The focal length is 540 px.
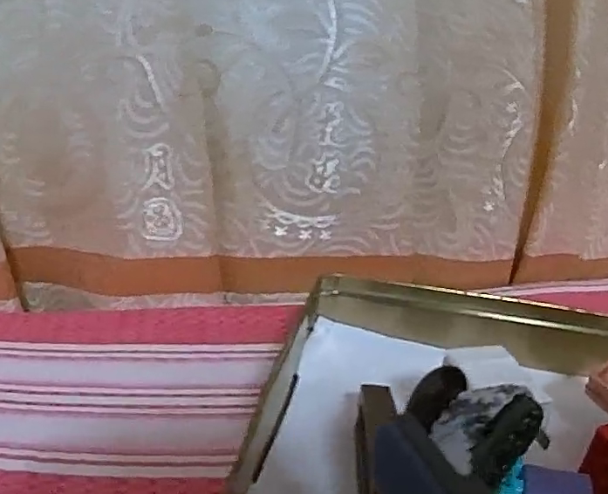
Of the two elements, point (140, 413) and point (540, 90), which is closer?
point (140, 413)

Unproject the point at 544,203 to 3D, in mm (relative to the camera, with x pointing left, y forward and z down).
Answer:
(-220, 444, -39)

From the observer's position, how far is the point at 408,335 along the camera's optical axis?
0.33 meters

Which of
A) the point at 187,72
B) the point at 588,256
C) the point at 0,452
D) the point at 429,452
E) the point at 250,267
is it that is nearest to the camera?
the point at 429,452

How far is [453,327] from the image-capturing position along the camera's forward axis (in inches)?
12.68

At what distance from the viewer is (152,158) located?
0.34 m

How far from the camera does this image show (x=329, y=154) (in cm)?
37.5

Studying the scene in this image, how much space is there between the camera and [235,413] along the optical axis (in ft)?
0.91

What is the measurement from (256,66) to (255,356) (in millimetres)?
190

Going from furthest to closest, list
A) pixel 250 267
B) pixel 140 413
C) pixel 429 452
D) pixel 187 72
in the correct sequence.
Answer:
pixel 250 267, pixel 187 72, pixel 140 413, pixel 429 452

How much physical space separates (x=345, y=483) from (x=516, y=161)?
30.7 centimetres

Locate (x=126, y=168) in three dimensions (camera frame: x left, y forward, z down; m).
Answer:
(0.116, 0.336, -0.053)

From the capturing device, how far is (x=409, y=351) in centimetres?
32.7

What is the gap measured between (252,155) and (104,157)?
10.2cm

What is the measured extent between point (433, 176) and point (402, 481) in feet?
1.16

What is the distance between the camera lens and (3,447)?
220 millimetres

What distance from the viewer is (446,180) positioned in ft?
1.40

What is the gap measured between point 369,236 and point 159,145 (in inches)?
6.82

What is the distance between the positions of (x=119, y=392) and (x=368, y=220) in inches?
8.72

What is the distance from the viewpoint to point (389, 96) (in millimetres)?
364

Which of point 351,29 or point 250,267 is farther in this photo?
point 250,267

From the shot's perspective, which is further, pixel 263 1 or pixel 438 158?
pixel 438 158

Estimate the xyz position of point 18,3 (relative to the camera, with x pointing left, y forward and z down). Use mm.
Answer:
(179, 292, -168)
